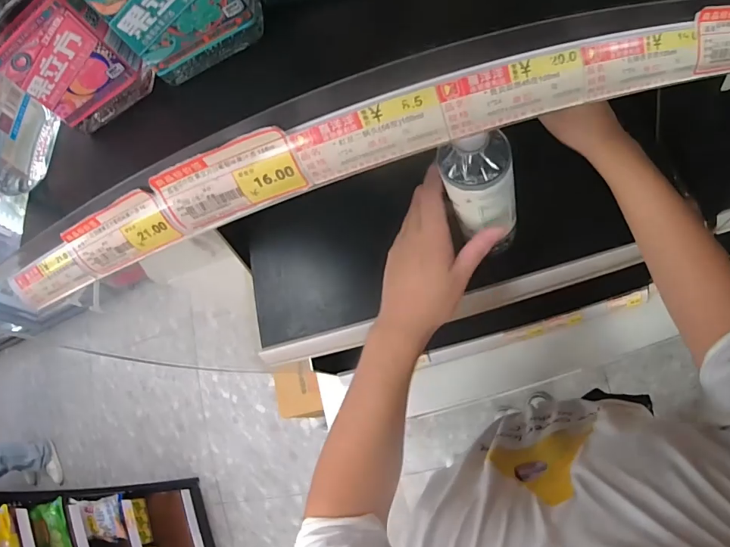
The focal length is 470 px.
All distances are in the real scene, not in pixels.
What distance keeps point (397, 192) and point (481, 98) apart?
0.395 m

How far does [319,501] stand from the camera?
0.429 metres

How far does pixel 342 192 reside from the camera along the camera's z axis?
589mm

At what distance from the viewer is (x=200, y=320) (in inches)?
87.81

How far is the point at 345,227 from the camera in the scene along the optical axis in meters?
0.585

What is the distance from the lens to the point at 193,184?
0.201 metres

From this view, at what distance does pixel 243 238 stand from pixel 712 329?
57.4 cm

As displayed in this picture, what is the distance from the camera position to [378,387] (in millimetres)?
419

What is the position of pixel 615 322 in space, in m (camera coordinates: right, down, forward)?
(0.429, 0.085, 0.713)

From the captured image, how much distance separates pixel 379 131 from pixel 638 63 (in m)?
0.117

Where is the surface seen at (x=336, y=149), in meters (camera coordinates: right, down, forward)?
(-0.013, -0.052, 0.192)

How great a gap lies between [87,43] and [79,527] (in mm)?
1658

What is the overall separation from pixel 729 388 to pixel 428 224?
12.00 inches

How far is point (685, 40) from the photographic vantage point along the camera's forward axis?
148 mm

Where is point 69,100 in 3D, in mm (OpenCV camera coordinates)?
(-184, -102, 226)

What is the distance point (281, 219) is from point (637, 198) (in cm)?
43.3

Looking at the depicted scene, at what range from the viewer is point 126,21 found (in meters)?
0.186

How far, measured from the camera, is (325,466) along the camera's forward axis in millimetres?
435
